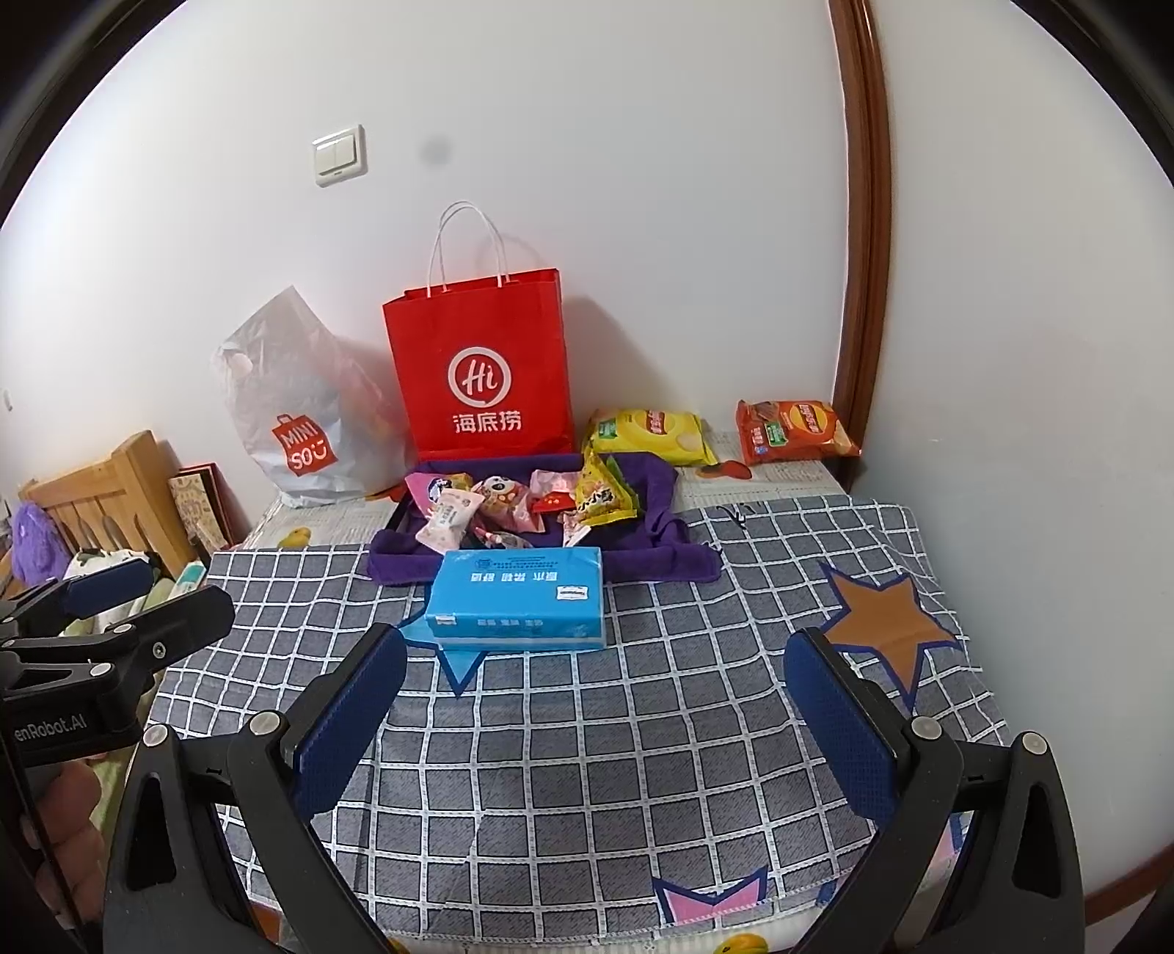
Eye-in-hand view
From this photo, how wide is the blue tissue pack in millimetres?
93 mm
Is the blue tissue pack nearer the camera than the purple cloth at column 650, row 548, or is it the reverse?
the blue tissue pack
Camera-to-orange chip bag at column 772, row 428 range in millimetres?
645 mm
